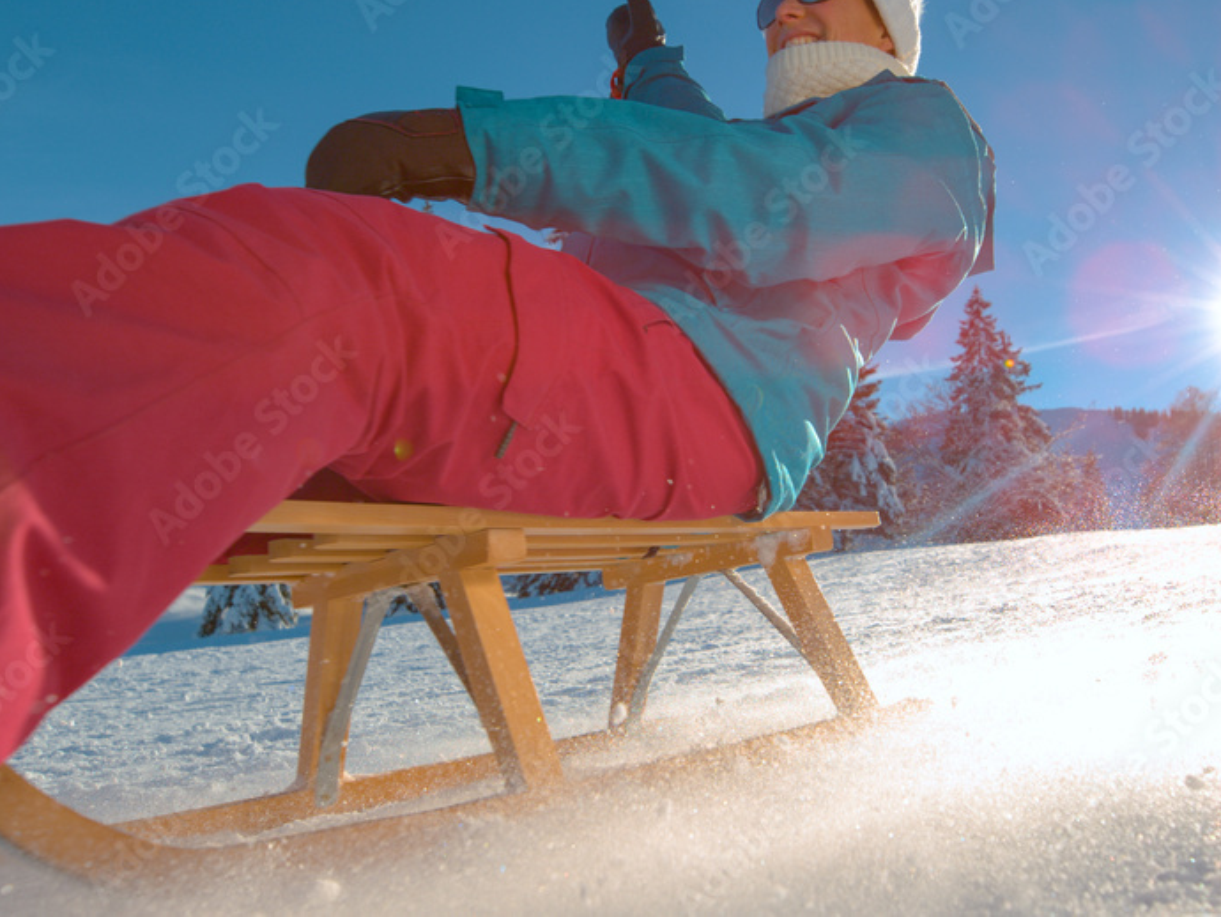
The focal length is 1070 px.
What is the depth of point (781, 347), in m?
1.094
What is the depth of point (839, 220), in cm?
102.0
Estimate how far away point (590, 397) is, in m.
0.902
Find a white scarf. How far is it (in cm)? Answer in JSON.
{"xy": [821, 71], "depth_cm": 131.7}
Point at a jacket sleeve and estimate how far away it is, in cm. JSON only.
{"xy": [744, 177], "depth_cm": 98.1}
